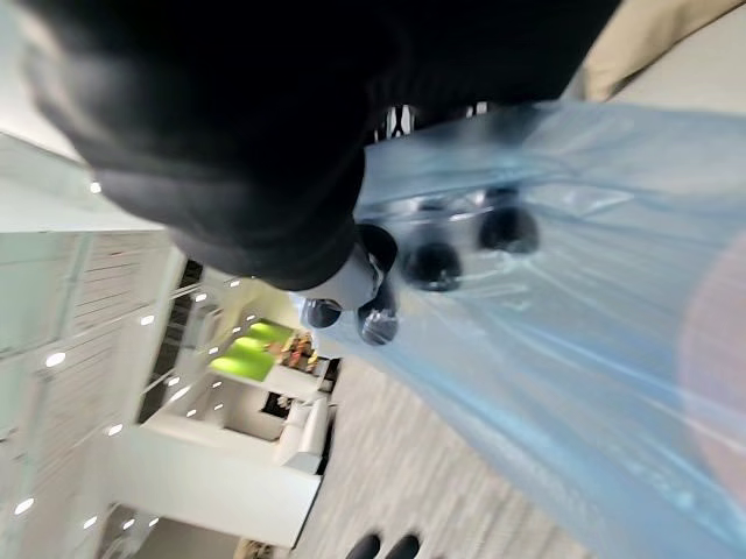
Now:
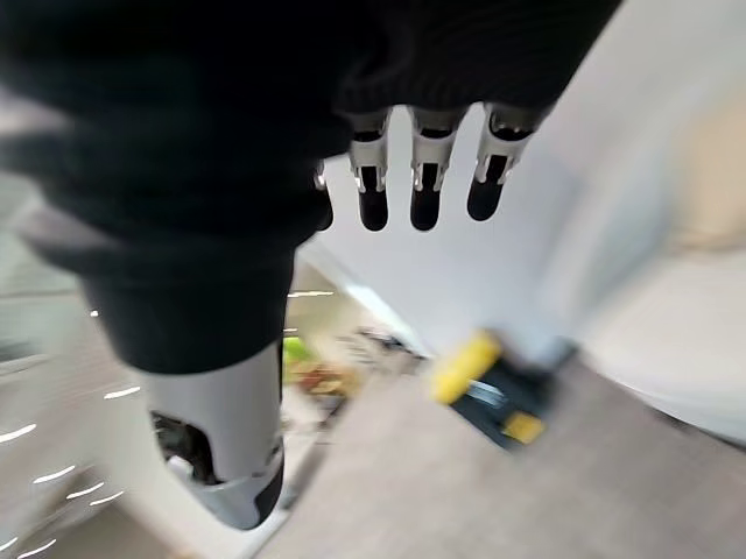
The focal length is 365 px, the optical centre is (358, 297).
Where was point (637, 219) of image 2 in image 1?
hidden
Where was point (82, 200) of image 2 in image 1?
on the gripper
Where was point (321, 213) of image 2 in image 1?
on the gripper
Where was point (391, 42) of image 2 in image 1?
on the gripper
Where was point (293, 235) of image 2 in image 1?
on the gripper
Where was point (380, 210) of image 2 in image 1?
moved
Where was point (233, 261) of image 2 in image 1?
on the gripper
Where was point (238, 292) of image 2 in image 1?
on the gripper
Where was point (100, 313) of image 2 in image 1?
on the gripper
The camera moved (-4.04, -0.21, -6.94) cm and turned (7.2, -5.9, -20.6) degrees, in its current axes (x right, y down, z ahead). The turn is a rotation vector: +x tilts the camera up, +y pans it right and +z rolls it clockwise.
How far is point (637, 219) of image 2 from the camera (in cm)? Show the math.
In image 1: hidden, so can't triangulate
Depth by eye ≈ 90.7 cm
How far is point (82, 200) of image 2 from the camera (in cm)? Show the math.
In image 1: it moves with the camera, so can't triangulate
Depth by eye ≈ 4.9 cm
